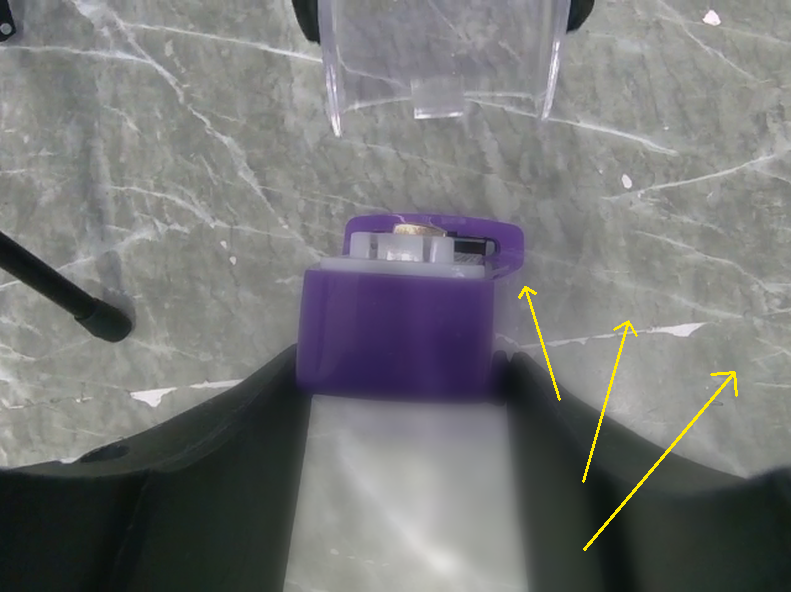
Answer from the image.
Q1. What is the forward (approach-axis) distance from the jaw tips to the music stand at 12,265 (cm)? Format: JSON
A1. {"estimate_cm": 8.3}

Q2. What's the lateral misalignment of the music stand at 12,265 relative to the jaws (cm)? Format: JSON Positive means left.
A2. {"left_cm": 18.9}

